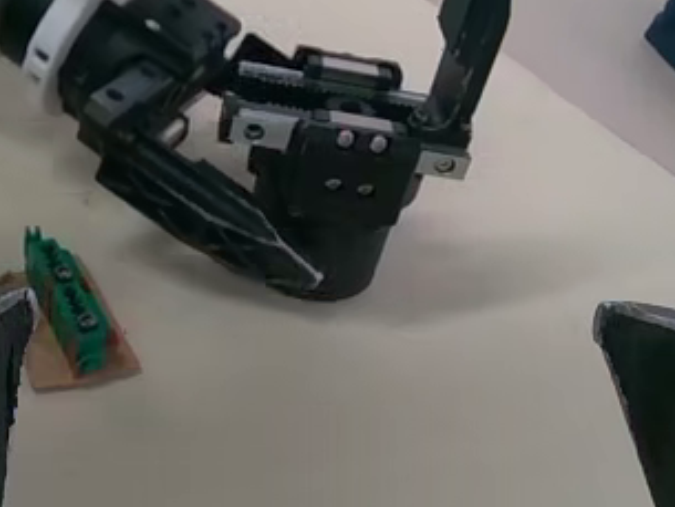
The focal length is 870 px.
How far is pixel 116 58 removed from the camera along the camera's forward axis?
0.864ft

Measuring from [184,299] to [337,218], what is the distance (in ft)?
0.174

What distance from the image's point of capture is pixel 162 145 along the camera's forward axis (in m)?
0.261

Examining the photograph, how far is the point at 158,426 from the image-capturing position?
0.225 metres

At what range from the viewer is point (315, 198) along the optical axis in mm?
259

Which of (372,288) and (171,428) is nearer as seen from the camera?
(171,428)

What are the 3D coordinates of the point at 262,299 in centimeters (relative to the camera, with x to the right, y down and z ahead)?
(-2.3, 1.5, 27.5)

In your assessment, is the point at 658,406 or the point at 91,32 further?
the point at 91,32

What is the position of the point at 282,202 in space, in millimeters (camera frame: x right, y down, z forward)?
(-16, -15, 264)

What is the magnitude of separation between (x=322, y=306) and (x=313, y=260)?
1.6 centimetres

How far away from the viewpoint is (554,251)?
344mm

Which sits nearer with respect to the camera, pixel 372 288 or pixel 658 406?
pixel 658 406

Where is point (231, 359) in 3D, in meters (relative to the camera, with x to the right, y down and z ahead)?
(-0.030, 0.031, 0.251)

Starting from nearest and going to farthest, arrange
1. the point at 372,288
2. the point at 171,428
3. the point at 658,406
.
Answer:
the point at 658,406, the point at 171,428, the point at 372,288

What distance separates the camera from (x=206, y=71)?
268 mm

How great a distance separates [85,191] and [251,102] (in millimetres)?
76

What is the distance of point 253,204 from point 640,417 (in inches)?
7.22

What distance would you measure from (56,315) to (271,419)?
0.066 metres

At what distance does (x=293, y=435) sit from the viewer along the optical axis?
234mm

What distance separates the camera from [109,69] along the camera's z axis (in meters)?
0.264

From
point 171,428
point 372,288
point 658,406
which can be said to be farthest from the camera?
point 372,288

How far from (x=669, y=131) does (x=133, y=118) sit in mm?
320

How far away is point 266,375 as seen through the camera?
249 millimetres
